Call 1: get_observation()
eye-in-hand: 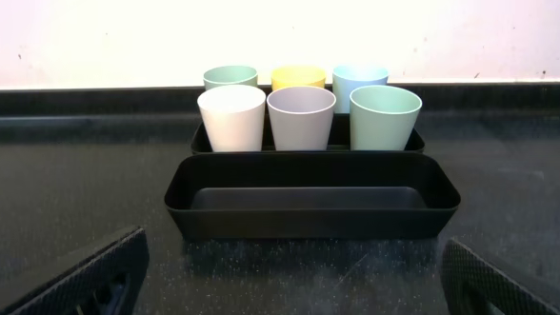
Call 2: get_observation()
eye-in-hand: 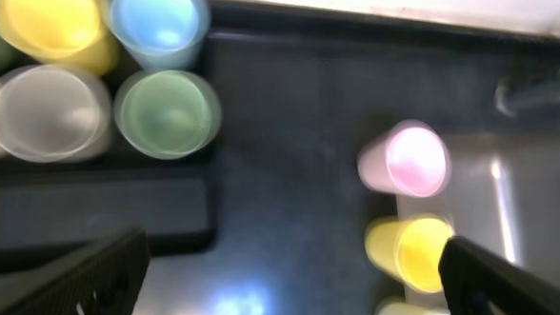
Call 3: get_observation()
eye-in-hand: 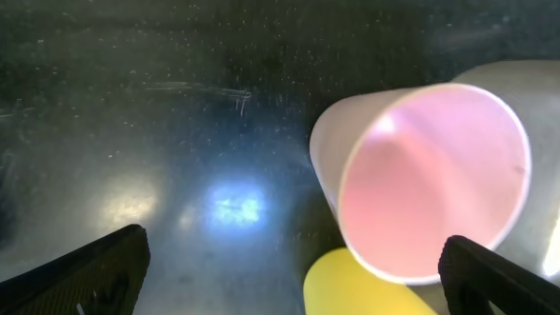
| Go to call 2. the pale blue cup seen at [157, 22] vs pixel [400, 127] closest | the pale blue cup seen at [157, 22] |
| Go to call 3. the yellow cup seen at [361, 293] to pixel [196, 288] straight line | 10.5 centimeters |
